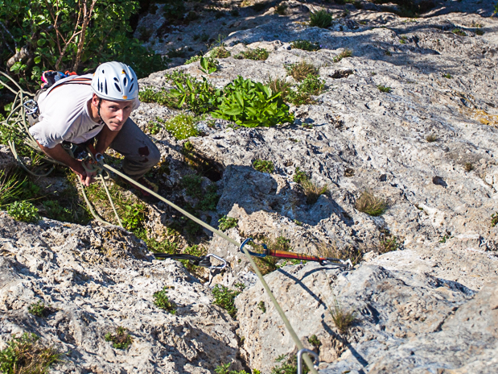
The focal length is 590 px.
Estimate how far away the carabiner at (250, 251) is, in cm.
507.0
